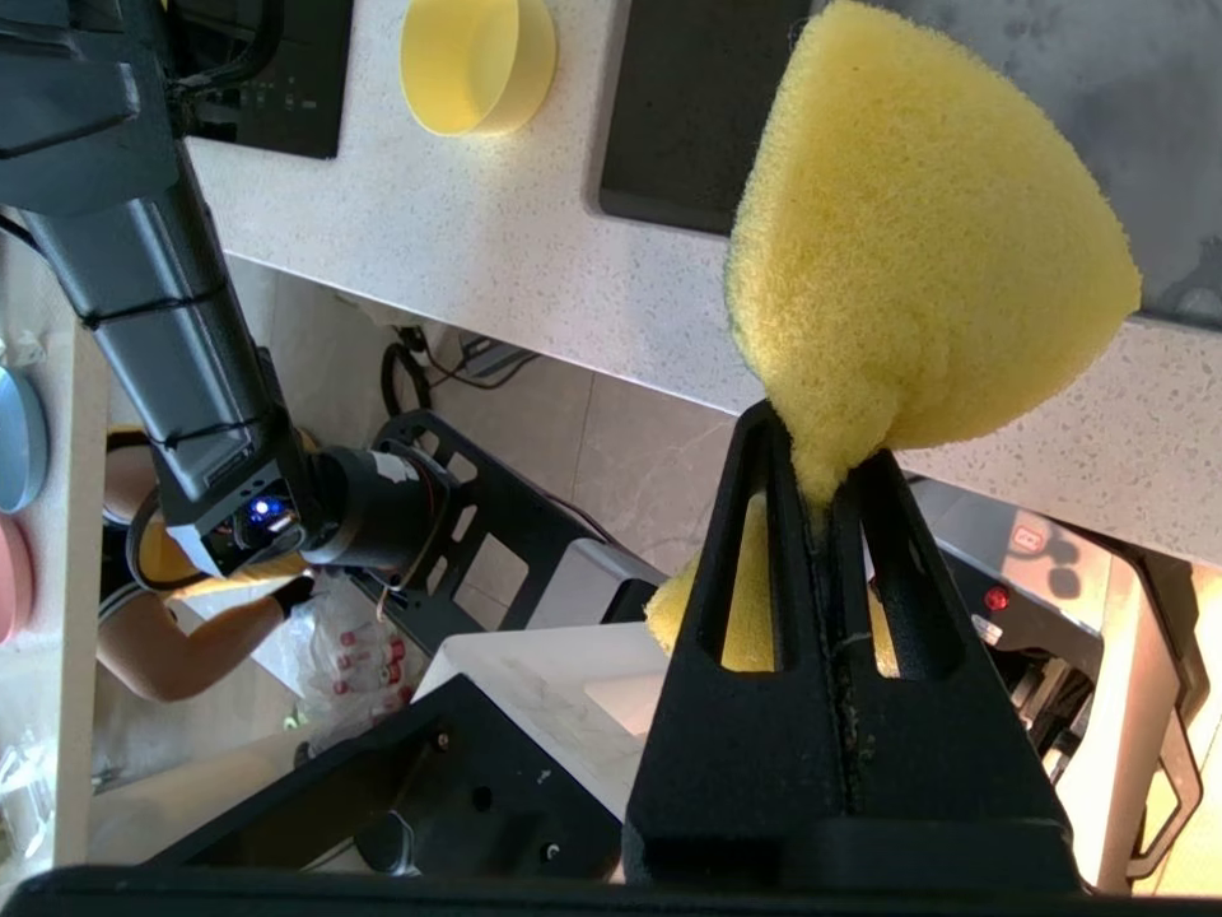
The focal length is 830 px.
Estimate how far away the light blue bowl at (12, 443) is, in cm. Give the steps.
Actual size ~ 18.8 cm
Edges: (1, 366), (22, 508)
Apparent size = sqrt((22 - 1)**2 + (508 - 366)**2) = 144 px
Distance from the camera = focal length * actual size / apparent size = 830 * 18.8 / 144 = 108.4 cm
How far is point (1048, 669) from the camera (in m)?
1.094
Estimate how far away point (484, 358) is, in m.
1.826
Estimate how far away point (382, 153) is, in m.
0.662
